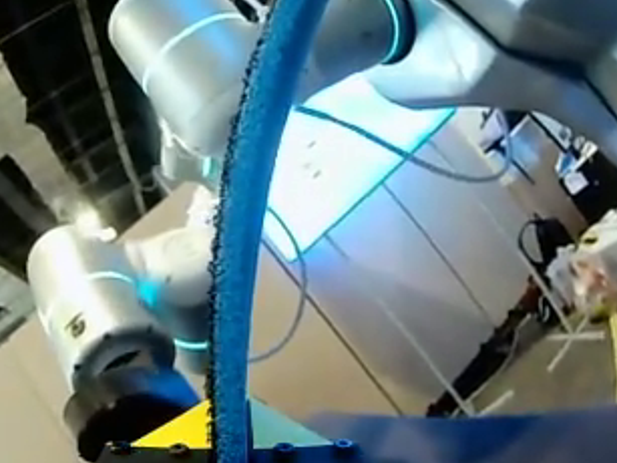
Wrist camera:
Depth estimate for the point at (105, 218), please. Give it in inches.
271.2
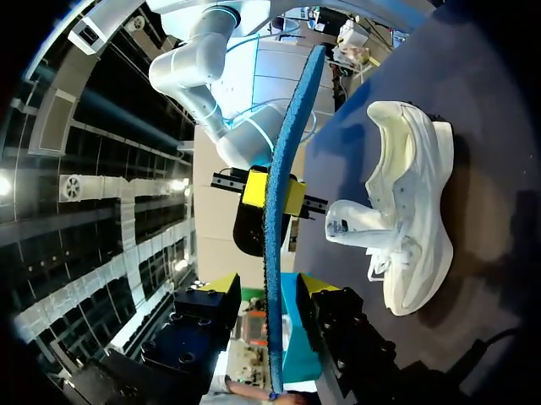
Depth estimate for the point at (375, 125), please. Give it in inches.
12.8
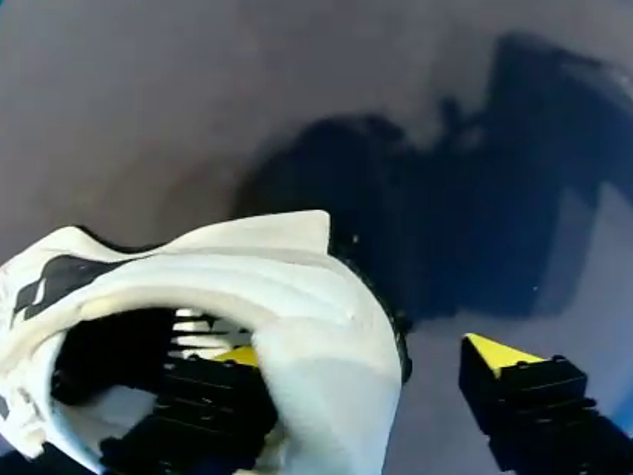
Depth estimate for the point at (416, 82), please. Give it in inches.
5.9
